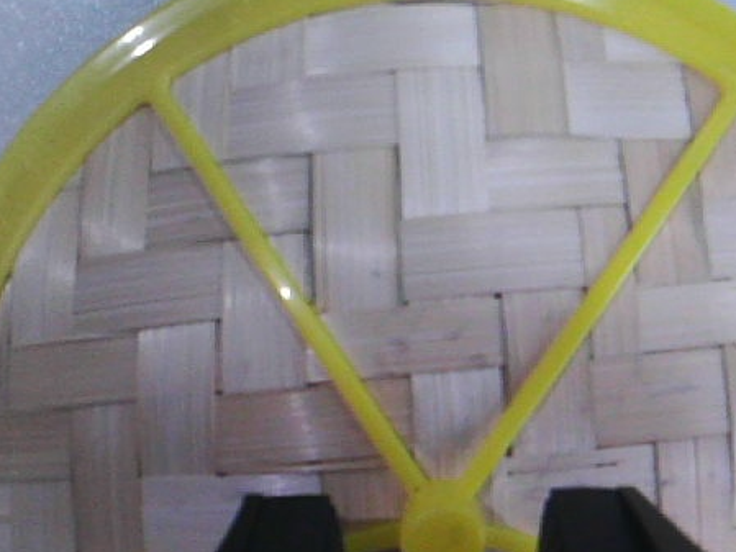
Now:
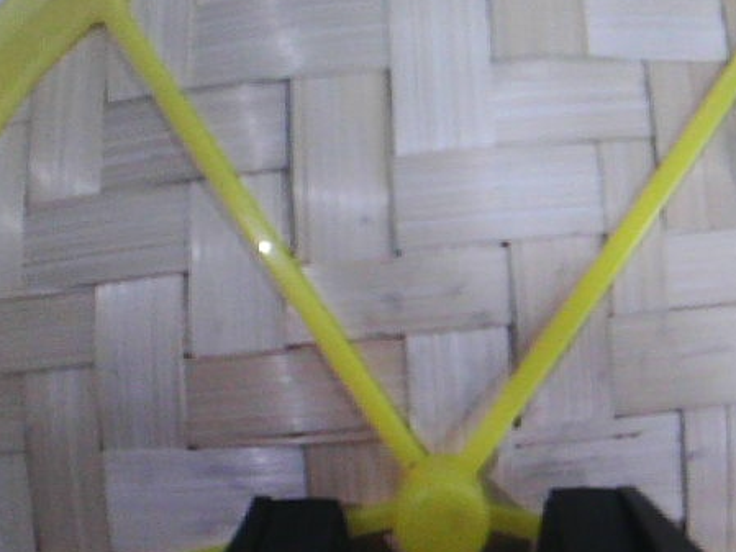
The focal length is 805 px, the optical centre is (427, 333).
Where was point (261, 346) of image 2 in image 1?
[284, 384]
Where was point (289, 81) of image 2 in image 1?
[311, 155]
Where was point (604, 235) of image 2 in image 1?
[584, 288]
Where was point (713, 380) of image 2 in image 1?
[683, 416]
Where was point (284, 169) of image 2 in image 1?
[306, 230]
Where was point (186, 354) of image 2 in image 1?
[217, 391]
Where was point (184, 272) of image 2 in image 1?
[216, 319]
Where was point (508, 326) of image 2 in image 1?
[501, 367]
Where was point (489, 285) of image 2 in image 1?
[484, 331]
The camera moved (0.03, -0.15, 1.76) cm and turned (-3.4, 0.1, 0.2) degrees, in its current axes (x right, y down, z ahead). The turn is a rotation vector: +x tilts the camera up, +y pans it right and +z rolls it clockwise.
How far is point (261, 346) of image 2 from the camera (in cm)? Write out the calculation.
Same point in image 1: (284, 384)
Lens distortion: small
Without the rotation = (284, 384) rotated by (3.4, -0.1, -0.2) degrees = (283, 337)
Shift in x = 283 - 261 = 22 px
Pixels from centre = 283 - 427 = -144 px
Depth = (focal length * move right - pixels from centre * move ahead) / shift = (805 * 0.03 - (-144) * 1.76) / 22 = (24.15 - (-253.44)) / 22 = 277.59 / 22 = 12.6 cm
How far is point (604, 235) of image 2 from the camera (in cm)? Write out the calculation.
Same point in image 1: (584, 288)
Lens distortion: small
Without the rotation = (584, 288) rotated by (3.4, -0.1, -0.2) degrees = (583, 239)
Shift in x = 583 - 604 = -21 px
Pixels from centre = 583 - 427 = 156 px
Depth = (focal length * move right - pixels from centre * move ahead) / shift = (805 * 0.03 - 156 * 1.76) / (-21) = (24.15 - 274.56) / (-21) = -250.41 / (-21) = 11.9 cm
